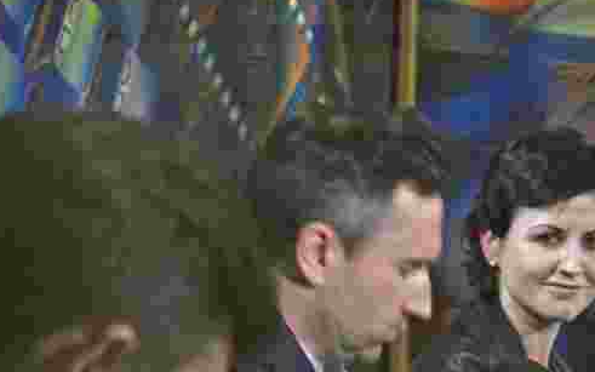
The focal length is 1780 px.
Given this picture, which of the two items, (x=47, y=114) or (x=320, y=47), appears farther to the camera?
(x=320, y=47)

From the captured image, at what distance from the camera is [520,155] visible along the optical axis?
3.65 m

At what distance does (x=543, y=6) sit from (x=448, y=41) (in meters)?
0.21

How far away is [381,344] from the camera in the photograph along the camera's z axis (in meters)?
3.42

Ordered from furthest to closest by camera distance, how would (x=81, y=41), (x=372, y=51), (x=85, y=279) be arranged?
(x=372, y=51)
(x=81, y=41)
(x=85, y=279)

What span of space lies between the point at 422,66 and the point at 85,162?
2143mm

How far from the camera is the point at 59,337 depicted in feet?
5.13

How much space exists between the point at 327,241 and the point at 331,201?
0.08m

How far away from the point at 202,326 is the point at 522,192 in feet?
6.62

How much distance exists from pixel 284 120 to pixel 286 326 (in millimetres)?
425

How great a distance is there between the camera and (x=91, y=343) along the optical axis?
1570 millimetres

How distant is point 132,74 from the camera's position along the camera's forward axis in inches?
128

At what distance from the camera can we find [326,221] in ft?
10.8

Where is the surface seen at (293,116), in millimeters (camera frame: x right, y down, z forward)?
(-7, -133, 3454)

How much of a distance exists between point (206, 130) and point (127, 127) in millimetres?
1653

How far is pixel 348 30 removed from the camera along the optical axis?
3687mm

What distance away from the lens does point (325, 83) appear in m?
3.56

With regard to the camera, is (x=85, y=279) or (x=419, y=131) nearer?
(x=85, y=279)

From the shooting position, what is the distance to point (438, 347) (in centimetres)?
354

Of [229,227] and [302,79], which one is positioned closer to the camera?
[229,227]

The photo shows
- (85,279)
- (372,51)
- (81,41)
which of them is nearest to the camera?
(85,279)

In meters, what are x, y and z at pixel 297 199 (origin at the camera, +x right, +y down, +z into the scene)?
(0.00, 0.02, 3.31)

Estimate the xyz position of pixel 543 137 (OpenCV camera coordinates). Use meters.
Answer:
(0.50, -0.10, 3.66)
